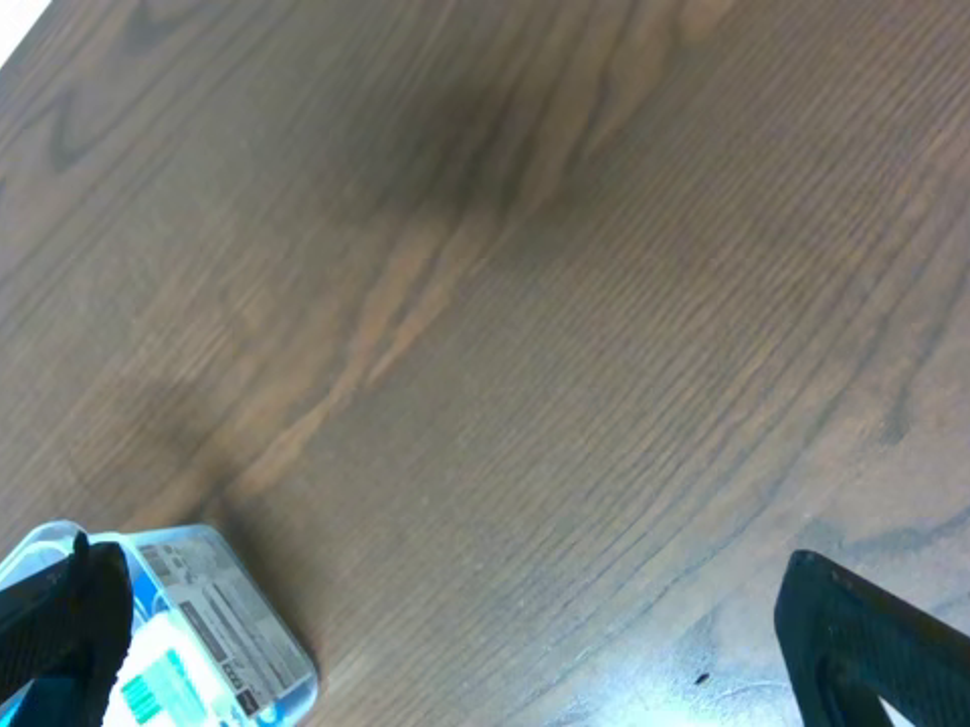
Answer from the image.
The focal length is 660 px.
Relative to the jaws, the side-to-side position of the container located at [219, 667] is 10.0cm to the left.
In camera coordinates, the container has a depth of 27.6cm.
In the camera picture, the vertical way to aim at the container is down.
